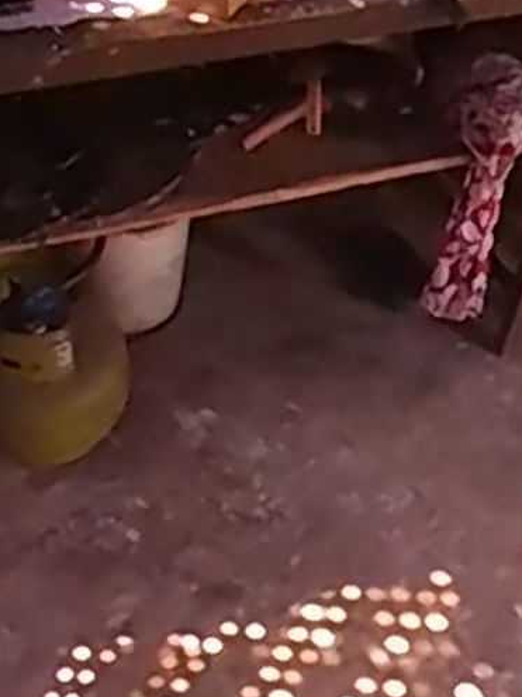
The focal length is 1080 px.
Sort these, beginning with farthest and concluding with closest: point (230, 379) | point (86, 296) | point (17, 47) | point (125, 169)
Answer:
1. point (230, 379)
2. point (86, 296)
3. point (125, 169)
4. point (17, 47)

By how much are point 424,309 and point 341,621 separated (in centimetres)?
55.2

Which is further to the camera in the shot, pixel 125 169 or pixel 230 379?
pixel 230 379

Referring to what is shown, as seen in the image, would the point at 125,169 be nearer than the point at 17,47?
No

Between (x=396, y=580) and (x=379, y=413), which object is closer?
(x=396, y=580)

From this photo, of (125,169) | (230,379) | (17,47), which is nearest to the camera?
(17,47)

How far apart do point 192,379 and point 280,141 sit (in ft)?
1.63

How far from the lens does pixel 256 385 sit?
1.84 meters

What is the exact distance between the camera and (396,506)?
1.69 metres

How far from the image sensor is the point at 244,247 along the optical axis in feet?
6.54

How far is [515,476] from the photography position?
1.72m

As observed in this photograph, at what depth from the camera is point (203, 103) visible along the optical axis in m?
1.45

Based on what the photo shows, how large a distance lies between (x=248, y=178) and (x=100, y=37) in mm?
377

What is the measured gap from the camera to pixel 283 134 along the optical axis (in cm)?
148.0

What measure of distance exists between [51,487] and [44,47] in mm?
752

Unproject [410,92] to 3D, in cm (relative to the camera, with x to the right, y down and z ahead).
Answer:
(21.2, -36.4, 151.3)

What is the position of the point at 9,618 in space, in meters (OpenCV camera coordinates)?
(-0.350, 0.372, 1.532)

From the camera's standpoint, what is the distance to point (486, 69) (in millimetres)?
1531

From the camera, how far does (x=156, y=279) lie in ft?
6.10

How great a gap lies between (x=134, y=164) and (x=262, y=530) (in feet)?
1.89

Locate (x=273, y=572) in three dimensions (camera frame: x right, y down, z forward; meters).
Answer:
(0.018, 0.319, 1.592)

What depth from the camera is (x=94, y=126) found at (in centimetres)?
142.7

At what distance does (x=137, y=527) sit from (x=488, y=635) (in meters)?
0.52
